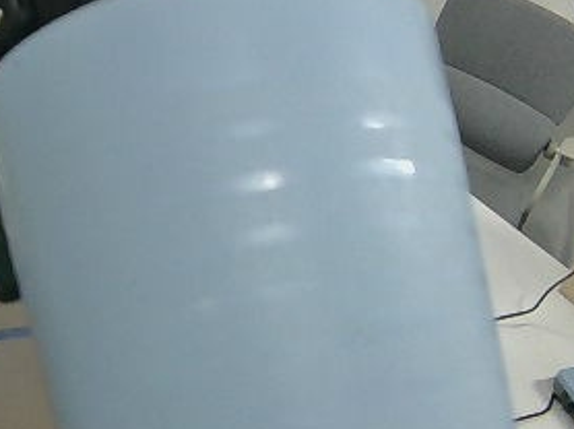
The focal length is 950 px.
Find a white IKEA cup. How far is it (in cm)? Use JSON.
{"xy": [226, 161], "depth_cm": 11.6}
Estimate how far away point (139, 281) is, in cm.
11.6
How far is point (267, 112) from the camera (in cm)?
11.8
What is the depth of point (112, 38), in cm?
12.0
